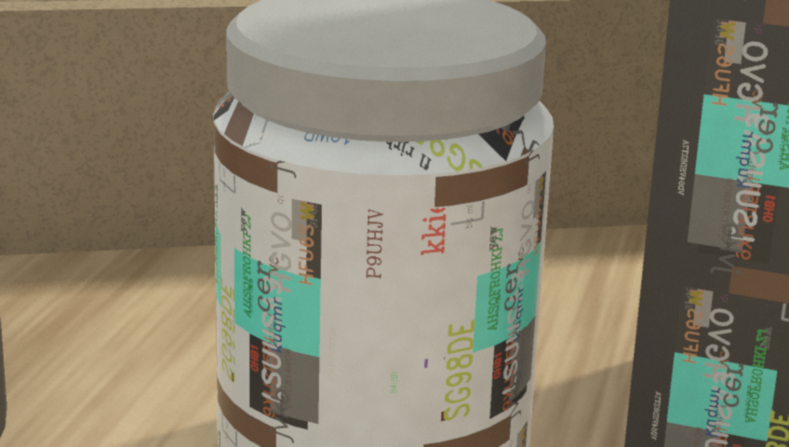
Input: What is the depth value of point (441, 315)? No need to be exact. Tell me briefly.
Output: Maybe 0.32 m.
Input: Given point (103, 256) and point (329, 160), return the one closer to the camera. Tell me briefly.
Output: Point (329, 160), by the look of it.
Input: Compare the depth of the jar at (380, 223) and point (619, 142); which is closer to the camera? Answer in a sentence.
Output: I'd say the jar at (380, 223).
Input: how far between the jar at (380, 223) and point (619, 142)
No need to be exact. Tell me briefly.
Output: Just about 0.21 m.
